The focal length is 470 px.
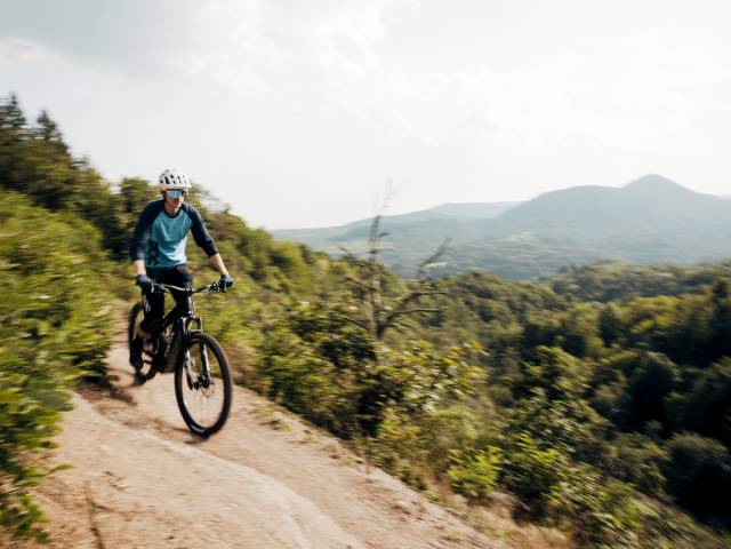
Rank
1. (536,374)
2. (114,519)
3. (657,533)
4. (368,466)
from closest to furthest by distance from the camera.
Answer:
(114,519)
(368,466)
(657,533)
(536,374)

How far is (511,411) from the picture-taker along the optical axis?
40.3 ft

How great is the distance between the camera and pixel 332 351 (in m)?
7.19

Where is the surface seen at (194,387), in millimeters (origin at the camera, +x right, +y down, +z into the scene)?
(-1812, 1194, 5004)

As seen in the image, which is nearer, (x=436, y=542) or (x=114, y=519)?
(x=114, y=519)

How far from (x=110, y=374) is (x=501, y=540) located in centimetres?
482

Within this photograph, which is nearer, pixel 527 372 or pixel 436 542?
pixel 436 542

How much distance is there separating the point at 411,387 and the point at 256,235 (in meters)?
27.2

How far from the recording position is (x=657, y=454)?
35.2m

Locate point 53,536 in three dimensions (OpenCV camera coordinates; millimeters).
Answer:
(-1965, 1649, 2965)

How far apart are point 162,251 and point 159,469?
229 centimetres

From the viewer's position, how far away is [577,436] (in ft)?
36.9

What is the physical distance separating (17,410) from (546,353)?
21.9 meters

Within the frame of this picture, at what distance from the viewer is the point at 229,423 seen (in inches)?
212

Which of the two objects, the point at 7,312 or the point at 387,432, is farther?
the point at 387,432

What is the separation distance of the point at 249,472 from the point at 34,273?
8.90 ft

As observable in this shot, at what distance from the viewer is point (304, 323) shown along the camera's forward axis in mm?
7691

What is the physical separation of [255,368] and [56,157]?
326 inches

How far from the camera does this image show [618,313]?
72750mm

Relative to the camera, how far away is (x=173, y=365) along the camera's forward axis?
16.8 ft

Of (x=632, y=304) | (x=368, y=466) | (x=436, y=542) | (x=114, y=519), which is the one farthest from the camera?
(x=632, y=304)

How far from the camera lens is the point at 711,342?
2211 inches

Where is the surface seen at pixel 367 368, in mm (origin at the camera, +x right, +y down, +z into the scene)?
(25, 1349, 6750)
